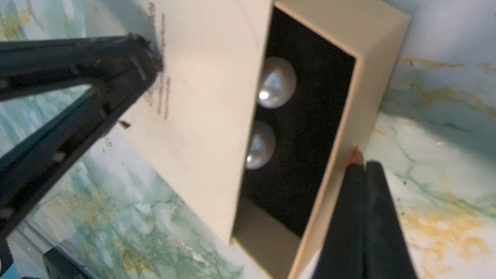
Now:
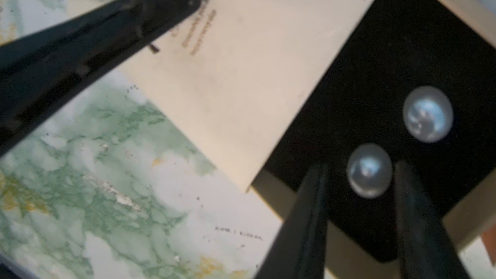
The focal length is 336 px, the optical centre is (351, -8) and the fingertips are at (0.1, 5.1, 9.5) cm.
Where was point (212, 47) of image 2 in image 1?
[175, 110]
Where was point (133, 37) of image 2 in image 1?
[98, 119]
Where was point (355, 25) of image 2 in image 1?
[259, 70]
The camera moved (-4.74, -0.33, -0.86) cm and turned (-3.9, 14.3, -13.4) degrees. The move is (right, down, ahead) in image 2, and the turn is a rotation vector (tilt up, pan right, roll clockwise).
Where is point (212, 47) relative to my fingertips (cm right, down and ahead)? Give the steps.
In image 1: (175, 110)
Lens distortion: small
With the camera's turn undone = (175, 110) rotated by (3.9, -14.3, 13.4) degrees = (29, 43)
Parallax in x = 29 - 212 = -183 px
Pixels from centre = 29 - 351 = -322 px
Depth = (focal length * move right - pixels from centre * move ahead) / parallax = (336 * (-4.74) - (-322) * (-0.86)) / (-183) = (-1592.64 - 276.92) / (-183) = -1869.56 / (-183) = 10.2 cm
Right of the camera ≈ -4.3 cm
Down from the camera ≈ 1.5 cm
From the fingertips = (right, down, depth) - fingertips = (-4.3, 1.5, 10.2) - (0.1, 5.1, 9.5) = (-4.4, -3.6, 0.7) cm
Would closing now pinch that exact spot? no
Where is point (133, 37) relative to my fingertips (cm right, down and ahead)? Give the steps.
In image 1: (98, 119)
Lens distortion: small
With the camera's turn undone = (98, 119) rotated by (3.9, -14.3, 13.4) degrees = (-89, 37)
Parallax in x = -89 - 133 = -222 px
Pixels from centre = -89 - 351 = -440 px
Depth = (focal length * move right - pixels from centre * move ahead) / parallax = (336 * (-4.74) - (-440) * (-0.86)) / (-222) = (-1592.64 - 378.4) / (-222) = -1971.04 / (-222) = 8.9 cm
Right of the camera = (x - centre x) * depth / focal length = (133 - 351) * 8.9 / 336 = -5.8 cm
Down from the camera = (y - centre y) * depth / focal length = (37 - (-8)) * 8.9 / 336 = 1.2 cm
From the fingertips = (right, down, depth) - fingertips = (-5.8, 1.2, 8.9) - (0.1, 5.1, 9.5) = (-5.9, -3.9, -0.6) cm
Would closing now pinch that exact spot? no
